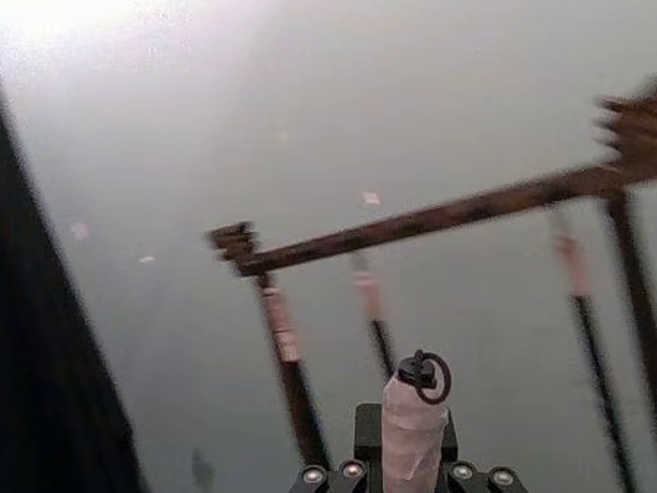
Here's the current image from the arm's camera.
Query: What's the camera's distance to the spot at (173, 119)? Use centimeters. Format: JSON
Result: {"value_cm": 70.5}
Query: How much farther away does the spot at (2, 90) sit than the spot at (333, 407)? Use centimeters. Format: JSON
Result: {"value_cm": 39.4}
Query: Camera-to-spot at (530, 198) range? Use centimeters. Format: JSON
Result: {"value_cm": 25.0}
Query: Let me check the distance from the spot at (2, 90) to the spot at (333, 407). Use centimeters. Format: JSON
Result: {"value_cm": 82.1}
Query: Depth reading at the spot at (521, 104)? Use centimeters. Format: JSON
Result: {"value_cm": 40.6}
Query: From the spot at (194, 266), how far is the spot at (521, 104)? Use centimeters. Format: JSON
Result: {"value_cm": 48.5}
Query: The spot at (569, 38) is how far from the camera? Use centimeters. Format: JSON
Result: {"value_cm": 37.2}
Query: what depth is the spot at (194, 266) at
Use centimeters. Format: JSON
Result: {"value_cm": 75.6}
